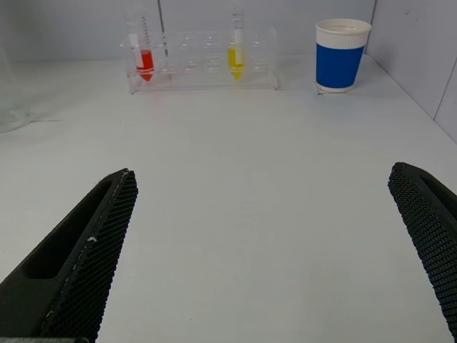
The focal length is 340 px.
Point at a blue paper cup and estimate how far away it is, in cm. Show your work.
Location: (341, 32)
Edges: (316, 55), (361, 55)
Apparent size = 361 - 316 = 45 px
True size: about 6.3 cm
Depth = focal length * true size / apparent size = 340 * 6.3 / 45 = 47.6 cm
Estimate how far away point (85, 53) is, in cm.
67.1
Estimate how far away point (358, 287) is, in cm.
24.4
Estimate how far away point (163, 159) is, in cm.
38.3
